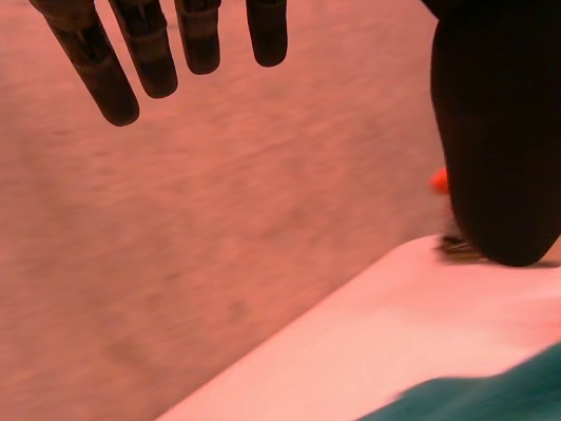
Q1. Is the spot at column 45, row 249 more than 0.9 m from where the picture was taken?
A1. no

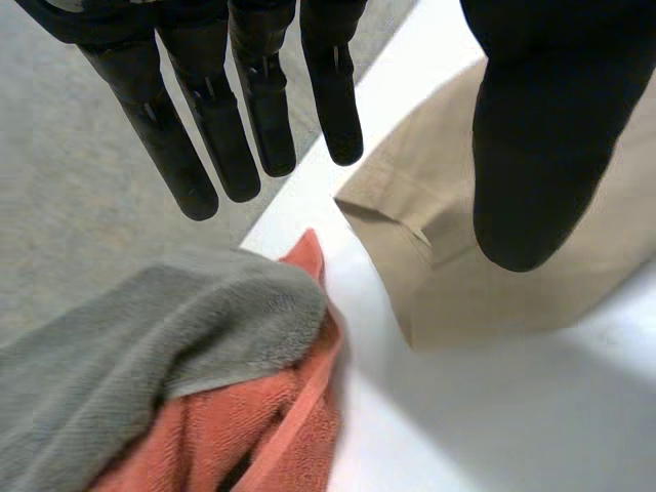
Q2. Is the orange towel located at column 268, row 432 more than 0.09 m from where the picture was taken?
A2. yes

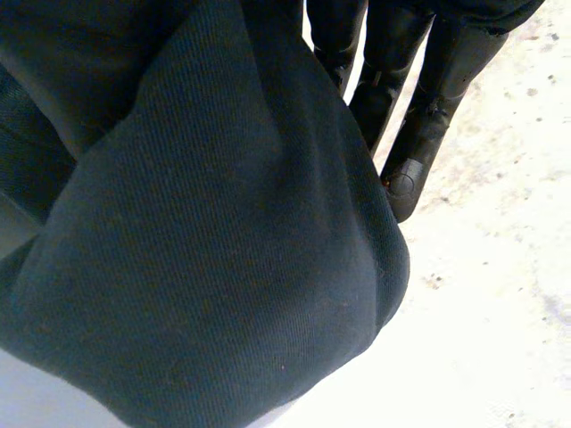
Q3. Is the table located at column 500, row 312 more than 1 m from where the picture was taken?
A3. no

